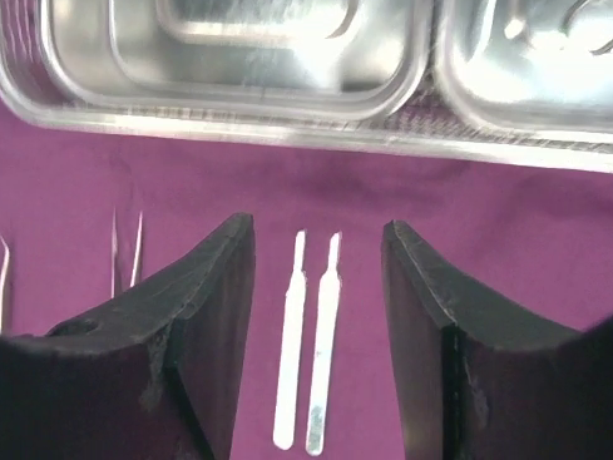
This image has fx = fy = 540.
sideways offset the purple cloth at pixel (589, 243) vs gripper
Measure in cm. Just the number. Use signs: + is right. 12.6
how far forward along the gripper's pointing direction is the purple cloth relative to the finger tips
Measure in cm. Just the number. 5.1
